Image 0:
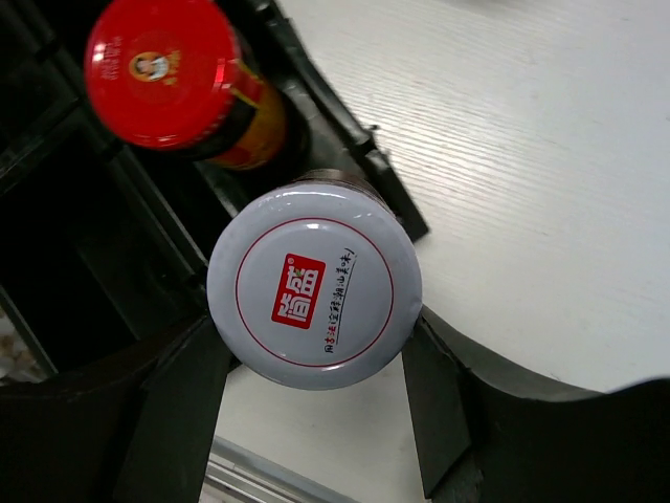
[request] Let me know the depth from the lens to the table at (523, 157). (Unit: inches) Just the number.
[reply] 10.6
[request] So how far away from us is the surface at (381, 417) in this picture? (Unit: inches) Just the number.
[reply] 11.7
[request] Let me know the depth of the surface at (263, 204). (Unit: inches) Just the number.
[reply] 4.4
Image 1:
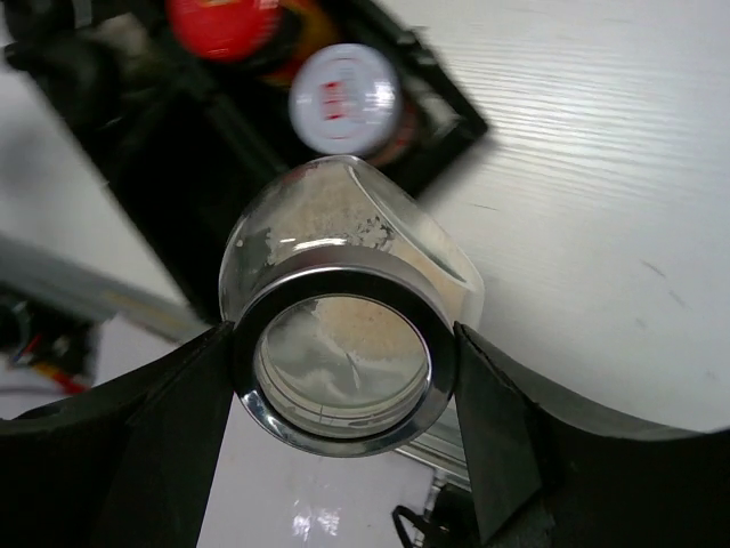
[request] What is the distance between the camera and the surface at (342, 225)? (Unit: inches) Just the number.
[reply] 6.0
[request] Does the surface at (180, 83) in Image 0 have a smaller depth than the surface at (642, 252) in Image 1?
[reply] yes
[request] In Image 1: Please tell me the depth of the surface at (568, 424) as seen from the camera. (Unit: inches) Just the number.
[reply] 2.6
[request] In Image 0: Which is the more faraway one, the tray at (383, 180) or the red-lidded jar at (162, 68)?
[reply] tray
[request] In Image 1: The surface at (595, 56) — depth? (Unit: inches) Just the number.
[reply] 11.3
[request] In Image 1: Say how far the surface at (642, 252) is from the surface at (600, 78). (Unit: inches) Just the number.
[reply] 4.6
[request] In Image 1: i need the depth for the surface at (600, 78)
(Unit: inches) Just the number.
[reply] 11.3
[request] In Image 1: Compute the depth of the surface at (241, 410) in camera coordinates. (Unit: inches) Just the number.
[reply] 16.5
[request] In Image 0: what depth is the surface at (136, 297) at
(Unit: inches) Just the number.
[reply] 12.6
